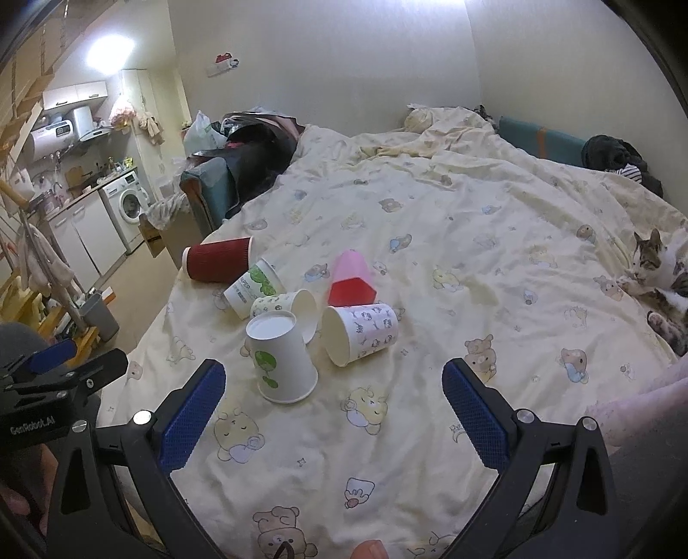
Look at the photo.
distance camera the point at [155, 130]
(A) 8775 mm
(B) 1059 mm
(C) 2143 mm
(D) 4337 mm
C
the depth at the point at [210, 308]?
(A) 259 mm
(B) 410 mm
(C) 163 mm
B
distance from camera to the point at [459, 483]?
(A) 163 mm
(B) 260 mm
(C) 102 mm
A
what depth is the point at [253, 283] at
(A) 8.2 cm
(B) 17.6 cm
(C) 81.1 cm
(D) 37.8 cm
D
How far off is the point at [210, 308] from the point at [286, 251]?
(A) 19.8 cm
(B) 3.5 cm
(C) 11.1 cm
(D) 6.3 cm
A
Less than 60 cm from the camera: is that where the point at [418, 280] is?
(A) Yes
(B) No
A
